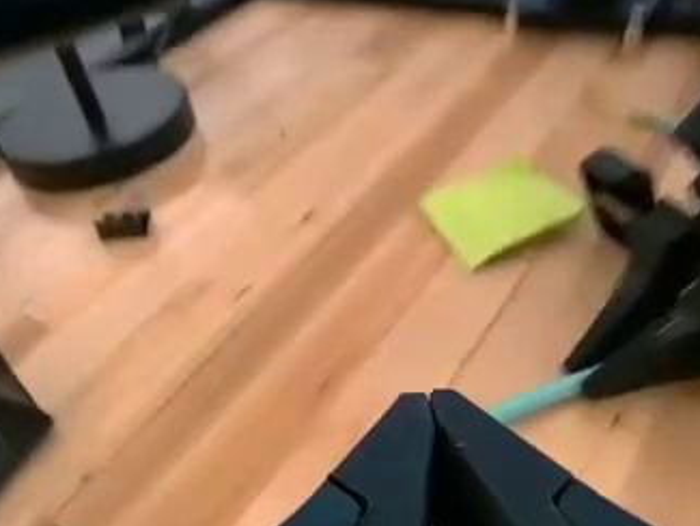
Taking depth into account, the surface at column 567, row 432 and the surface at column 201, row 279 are 9.1 inches apart.
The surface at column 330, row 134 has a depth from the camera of 21.0 inches.
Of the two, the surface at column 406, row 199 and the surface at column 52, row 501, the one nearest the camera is the surface at column 52, row 501.
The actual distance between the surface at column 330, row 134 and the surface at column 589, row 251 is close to 8.9 inches.
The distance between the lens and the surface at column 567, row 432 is 11.9 inches.
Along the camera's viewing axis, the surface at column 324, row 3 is 29.4 inches out.
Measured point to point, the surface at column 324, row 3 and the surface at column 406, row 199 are 14.8 inches apart.
